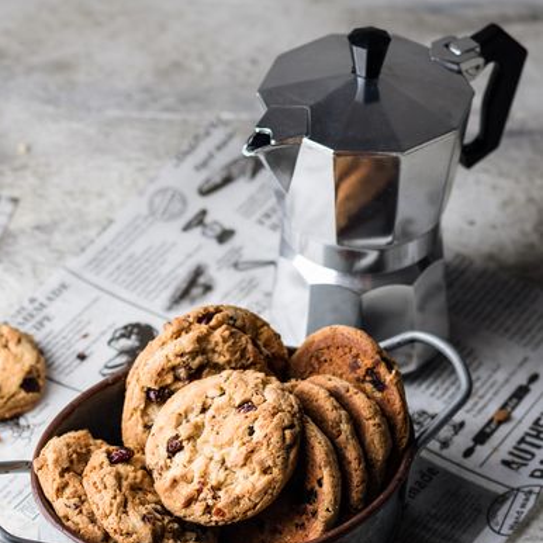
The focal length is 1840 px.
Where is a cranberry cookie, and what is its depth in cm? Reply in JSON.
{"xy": [224, 446], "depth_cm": 80.8}
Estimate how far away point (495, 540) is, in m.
0.909
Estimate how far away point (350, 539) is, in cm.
82.6
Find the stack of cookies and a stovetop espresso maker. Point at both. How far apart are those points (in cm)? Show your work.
Stack of cookies: pixel (232, 441), depth ~ 80.8 cm
Stovetop espresso maker: pixel (373, 170), depth ~ 89.7 cm
Gap in the image plane ~ 14.7 cm
Depth gap = 89.7 - 80.8 = 8.9 cm
Total distance = sqrt(gap in the image plane**2 + depth gap**2) = sqrt(14.7**2 + 8.9**2) = 17.2 cm
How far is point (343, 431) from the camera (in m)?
0.824
